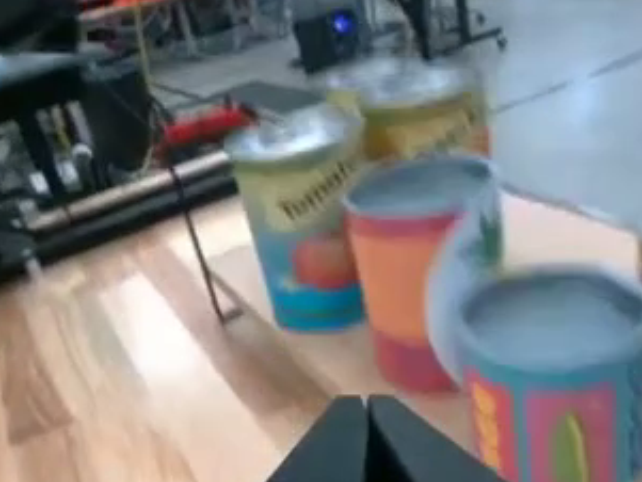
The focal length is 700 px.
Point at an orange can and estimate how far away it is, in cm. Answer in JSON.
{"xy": [393, 237], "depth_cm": 26.5}
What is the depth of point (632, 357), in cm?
20.6
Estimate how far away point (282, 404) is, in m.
0.390
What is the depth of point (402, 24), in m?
4.513
